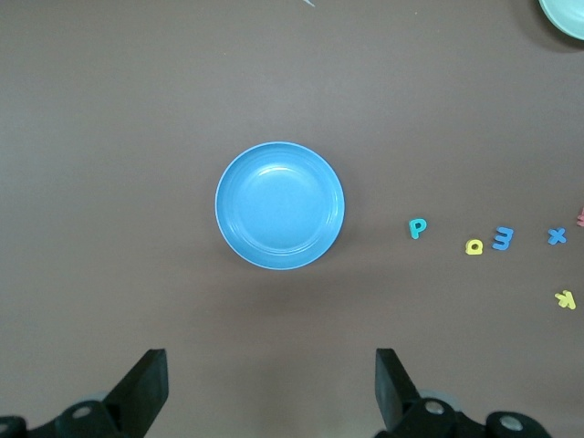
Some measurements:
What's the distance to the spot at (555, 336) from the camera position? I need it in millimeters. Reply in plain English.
The camera is separated from the spot at (555, 336) by 597 mm.
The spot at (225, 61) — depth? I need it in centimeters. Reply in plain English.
The depth of the spot at (225, 61) is 52.7 cm.
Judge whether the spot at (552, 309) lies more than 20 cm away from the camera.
Yes.
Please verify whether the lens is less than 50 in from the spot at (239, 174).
Yes.
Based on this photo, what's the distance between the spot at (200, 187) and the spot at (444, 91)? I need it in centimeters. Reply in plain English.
Taking depth into account, the spot at (200, 187) and the spot at (444, 91) are 40.4 cm apart.
